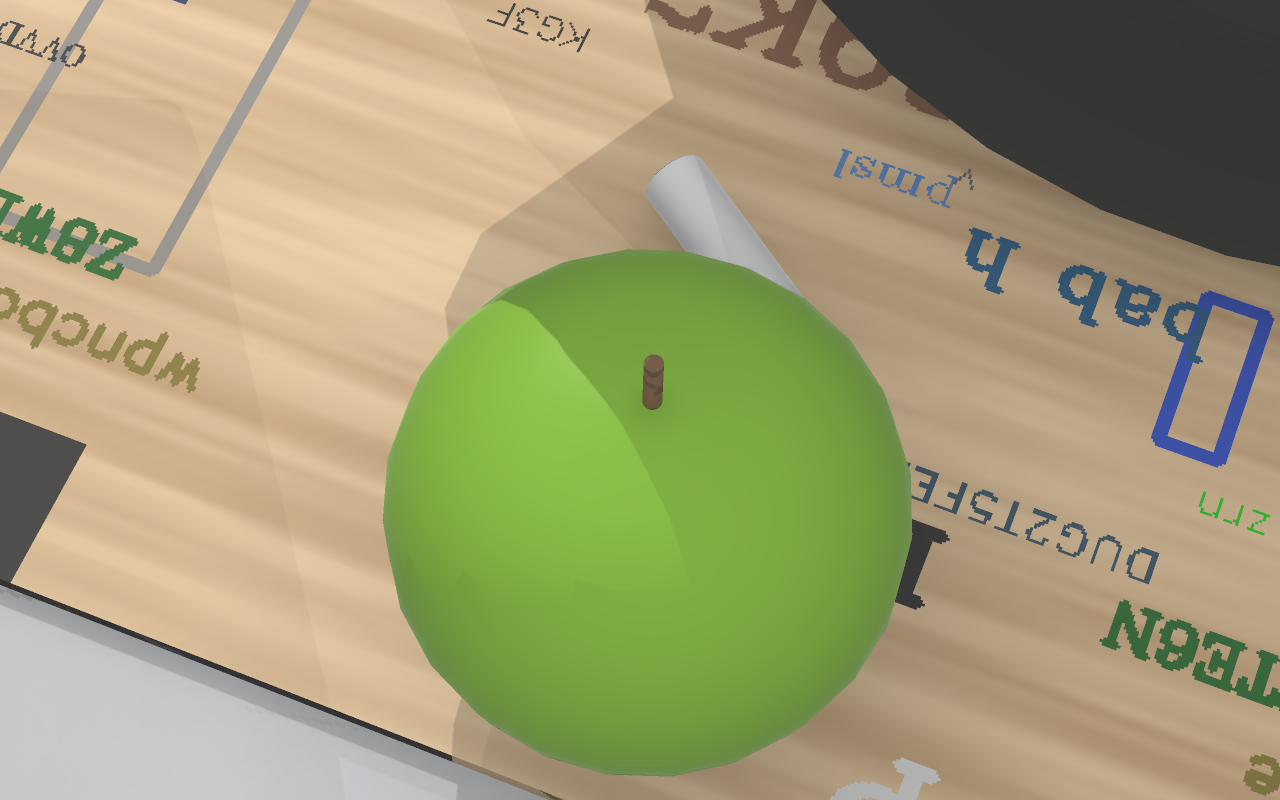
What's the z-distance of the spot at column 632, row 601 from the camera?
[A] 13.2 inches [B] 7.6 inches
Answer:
A
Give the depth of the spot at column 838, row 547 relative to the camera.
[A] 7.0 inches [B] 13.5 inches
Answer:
B
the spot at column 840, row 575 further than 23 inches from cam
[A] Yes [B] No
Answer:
B
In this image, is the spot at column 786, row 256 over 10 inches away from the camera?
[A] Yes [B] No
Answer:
A
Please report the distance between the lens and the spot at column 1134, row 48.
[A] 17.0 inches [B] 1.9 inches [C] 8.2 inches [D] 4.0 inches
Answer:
A
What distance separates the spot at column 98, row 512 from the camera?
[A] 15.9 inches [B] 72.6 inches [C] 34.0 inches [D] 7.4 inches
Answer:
A
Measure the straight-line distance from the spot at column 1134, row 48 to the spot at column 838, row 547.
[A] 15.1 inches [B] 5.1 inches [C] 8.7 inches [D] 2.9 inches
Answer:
B
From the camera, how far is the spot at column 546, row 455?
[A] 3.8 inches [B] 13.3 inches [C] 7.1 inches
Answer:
B
